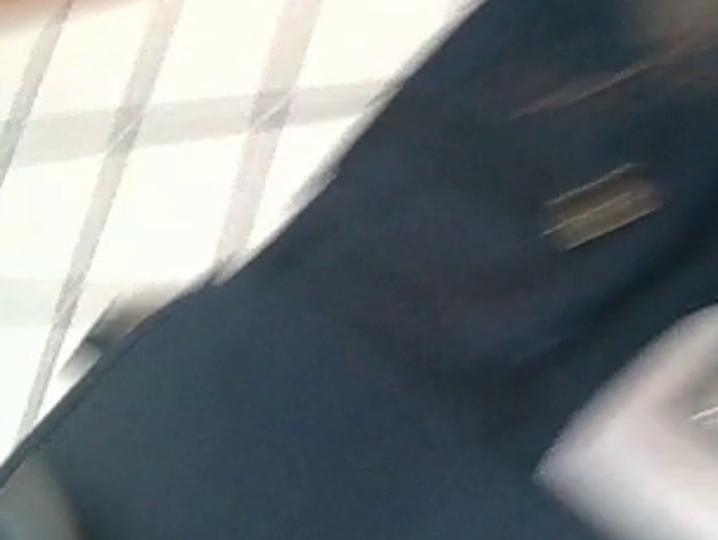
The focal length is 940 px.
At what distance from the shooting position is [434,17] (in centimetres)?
43.1

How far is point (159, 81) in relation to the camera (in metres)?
0.522

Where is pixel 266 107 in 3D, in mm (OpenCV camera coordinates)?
(-43, -77, 466)

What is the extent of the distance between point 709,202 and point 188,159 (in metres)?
0.272

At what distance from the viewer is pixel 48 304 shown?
492 millimetres

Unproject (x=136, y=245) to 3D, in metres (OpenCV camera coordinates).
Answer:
(-0.109, -0.011, 0.475)

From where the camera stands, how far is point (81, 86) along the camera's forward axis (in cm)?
56.0

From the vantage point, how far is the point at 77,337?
46.9cm

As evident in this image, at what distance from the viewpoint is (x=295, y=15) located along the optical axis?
1.592ft

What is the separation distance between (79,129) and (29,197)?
0.154 ft

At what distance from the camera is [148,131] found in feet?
1.667

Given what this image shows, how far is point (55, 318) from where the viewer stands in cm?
48.4

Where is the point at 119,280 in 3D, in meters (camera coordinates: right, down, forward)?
(-0.116, 0.006, 0.470)

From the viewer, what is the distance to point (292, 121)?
0.452m
